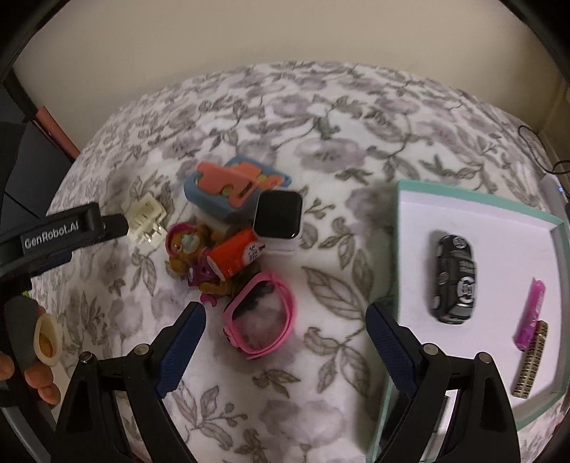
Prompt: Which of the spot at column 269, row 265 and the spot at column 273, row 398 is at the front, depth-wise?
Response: spot at column 273, row 398

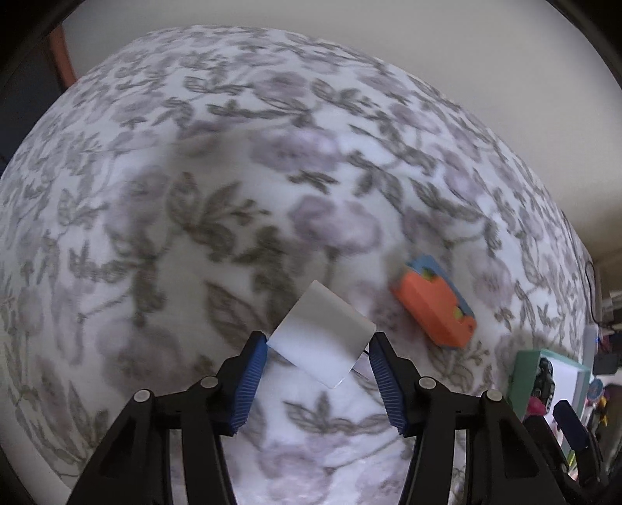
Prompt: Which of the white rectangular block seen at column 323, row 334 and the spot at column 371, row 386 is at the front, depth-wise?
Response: white rectangular block seen at column 323, row 334

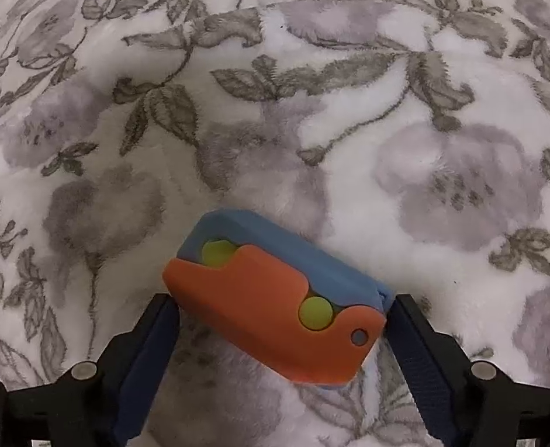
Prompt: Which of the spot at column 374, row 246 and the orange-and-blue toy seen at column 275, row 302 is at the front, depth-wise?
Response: orange-and-blue toy seen at column 275, row 302

